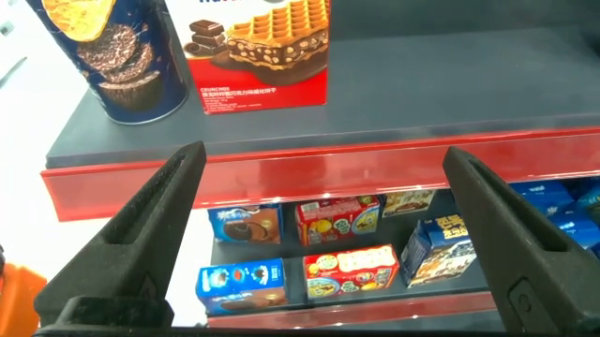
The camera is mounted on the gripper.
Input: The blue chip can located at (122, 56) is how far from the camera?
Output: 19.0 cm.
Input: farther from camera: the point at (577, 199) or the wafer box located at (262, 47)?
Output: The point at (577, 199).
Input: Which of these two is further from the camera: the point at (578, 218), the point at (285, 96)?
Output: The point at (578, 218).
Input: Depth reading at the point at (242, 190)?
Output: 21.7 cm.
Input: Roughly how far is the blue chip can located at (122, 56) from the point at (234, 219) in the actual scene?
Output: 37.1 cm.
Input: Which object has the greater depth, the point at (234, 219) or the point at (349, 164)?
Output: The point at (234, 219).
